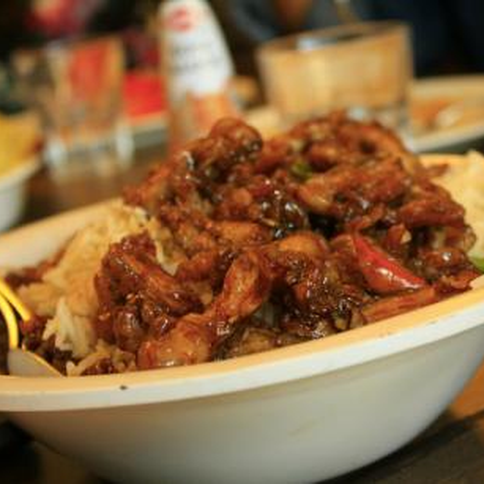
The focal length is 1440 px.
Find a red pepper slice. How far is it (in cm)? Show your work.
Pixel: (383, 268)
Opposite edges: (352, 242), (410, 289)
Size in the image = sqrt((410 - 352)^2 + (289 - 242)^2) = 75 px
Actual size: about 2.3 cm
Depth = focal length * actual size / size in the image = 1440 * 2.3 / 75 = 44.2 cm
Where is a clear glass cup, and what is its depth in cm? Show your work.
Pixel: (341, 73)
Opposite edges: (260, 74), (412, 71)
Size in the image = sqrt((412 - 260)^2 + (74 - 71)^2) = 152 px
Actual size: about 8.7 cm
Depth = focal length * actual size / size in the image = 1440 * 8.7 / 152 = 82.4 cm
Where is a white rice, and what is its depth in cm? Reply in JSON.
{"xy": [123, 219], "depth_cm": 50.8}
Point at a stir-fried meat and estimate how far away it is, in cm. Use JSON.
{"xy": [265, 246], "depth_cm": 44.0}
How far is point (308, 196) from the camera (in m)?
0.473
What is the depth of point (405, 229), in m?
0.470
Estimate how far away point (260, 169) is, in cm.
49.9
